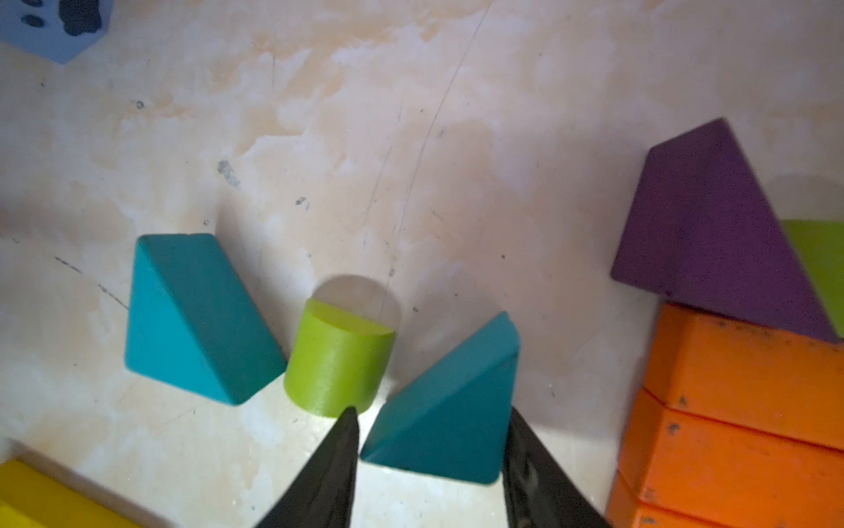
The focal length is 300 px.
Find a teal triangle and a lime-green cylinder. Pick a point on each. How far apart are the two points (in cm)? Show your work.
Teal triangle: pixel (200, 342), depth: about 9.1 cm
Lime-green cylinder: pixel (344, 345), depth: about 9.9 cm
Offset across the image: about 4.2 cm
Depth offset = 9.9 - 9.1 = 0.8 cm
Total distance = sqrt(offset across the image^2 + depth offset^2) = sqrt(4.2^2 + 0.8^2) = 4.3 cm
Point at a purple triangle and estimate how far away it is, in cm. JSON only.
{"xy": [704, 250], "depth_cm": 7.4}
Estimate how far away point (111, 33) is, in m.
0.119
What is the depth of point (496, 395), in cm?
8.1
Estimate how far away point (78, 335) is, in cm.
13.1
